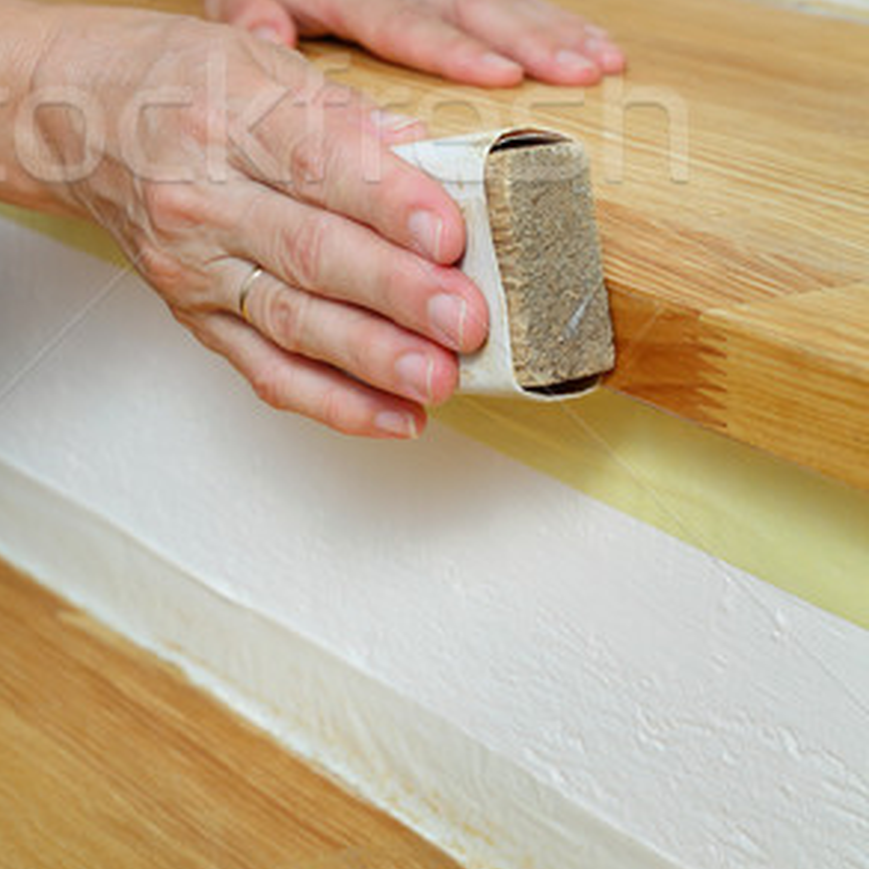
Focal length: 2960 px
Question: Along the viewing direction, how far away is the sanding block at (529, 259)?
A. 319 millimeters
B. 696 millimeters
Answer: B

Question: If I drew a straight line from the sanding block at (529, 259) to the point at (793, 642), how long would it be?
A. 120 millimeters
B. 63 millimeters
Answer: A

Question: Range to the point at (419, 283)?
A. 698 millimeters
B. 458 millimeters
Answer: A

Question: Quick sanity check: the point at (452, 473) more than 300 millimeters out from the camera?
A. No
B. Yes
Answer: B

Question: What's the length of the vector from the point at (843, 624) to the point at (452, 473)?
A. 618 millimeters
B. 302 millimeters
C. 148 millimeters
Answer: C

Question: From where this photo was taken, how far away is the point at (793, 642)?
A. 725 millimeters
B. 1381 millimeters
C. 2632 millimeters
Answer: A

Question: What distance is the point at (843, 624) from the camera at?
A. 439 millimeters
B. 270 millimeters
C. 166 millimeters
D. 713 millimeters
Answer: D

